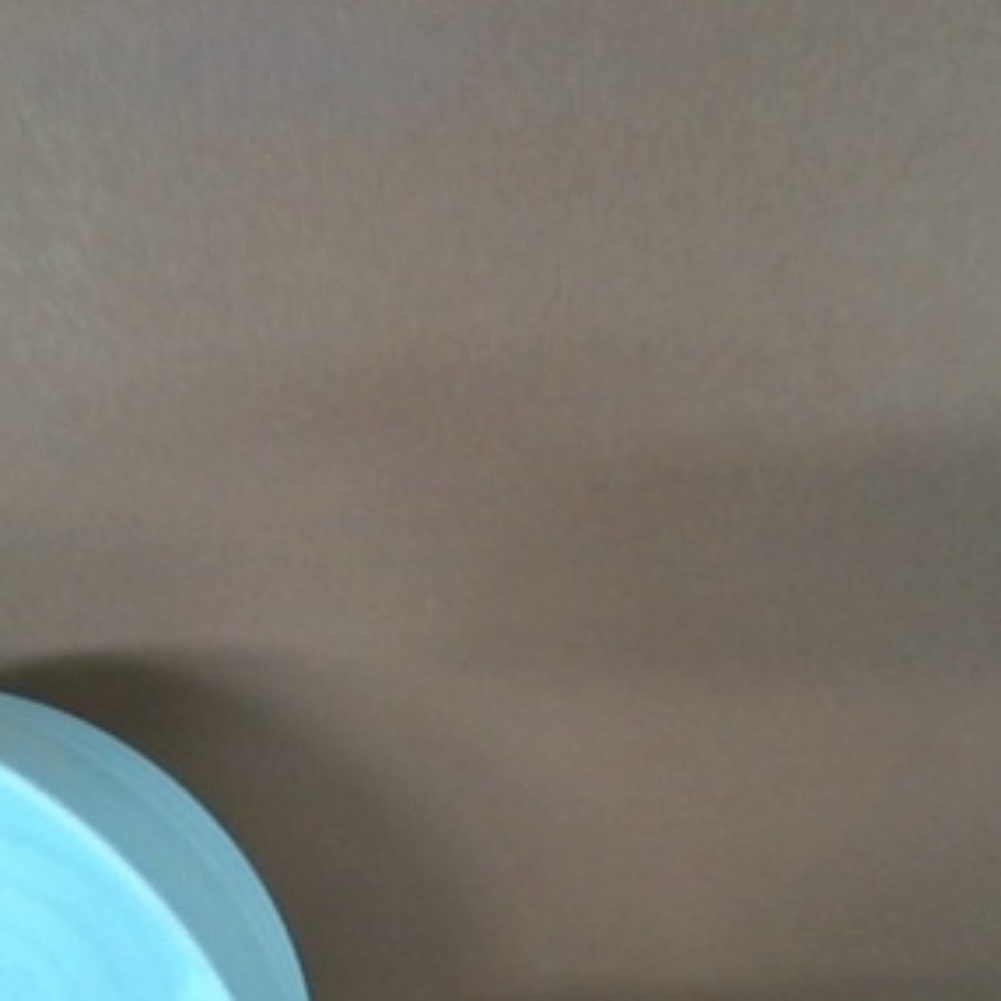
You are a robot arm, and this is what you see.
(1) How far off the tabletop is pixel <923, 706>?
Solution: 0 mm
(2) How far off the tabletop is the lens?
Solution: 173 mm
